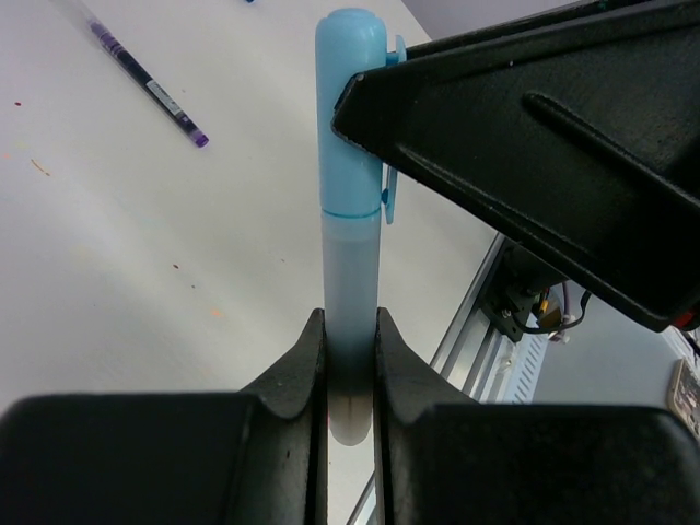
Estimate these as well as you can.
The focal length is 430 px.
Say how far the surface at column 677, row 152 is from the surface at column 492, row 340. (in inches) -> 15.9 inches.
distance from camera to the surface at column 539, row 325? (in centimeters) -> 53.2 centimeters.
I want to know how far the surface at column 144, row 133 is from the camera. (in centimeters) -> 30.9 centimeters.
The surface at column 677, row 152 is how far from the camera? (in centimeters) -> 8.3 centimeters.
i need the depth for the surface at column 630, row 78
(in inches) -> 3.0 inches.
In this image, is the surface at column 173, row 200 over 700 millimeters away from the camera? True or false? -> False.
